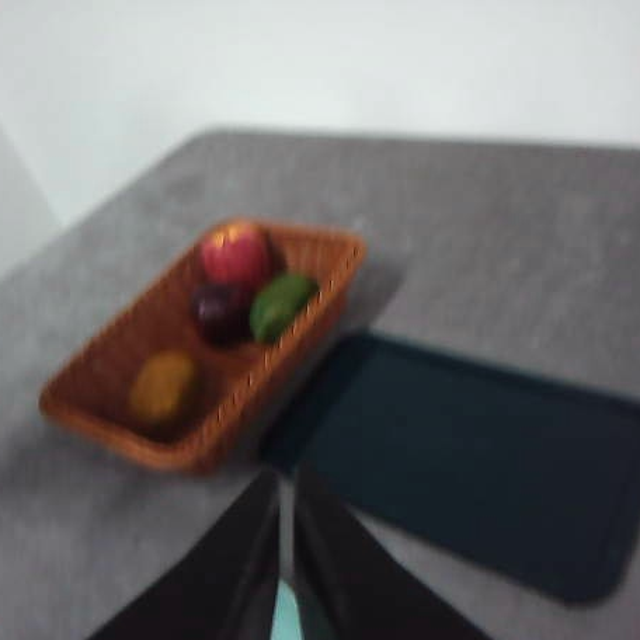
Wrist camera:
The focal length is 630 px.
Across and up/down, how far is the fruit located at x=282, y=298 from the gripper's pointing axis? left: 0.1cm, then down: 10.0cm
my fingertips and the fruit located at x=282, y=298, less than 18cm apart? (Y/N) N
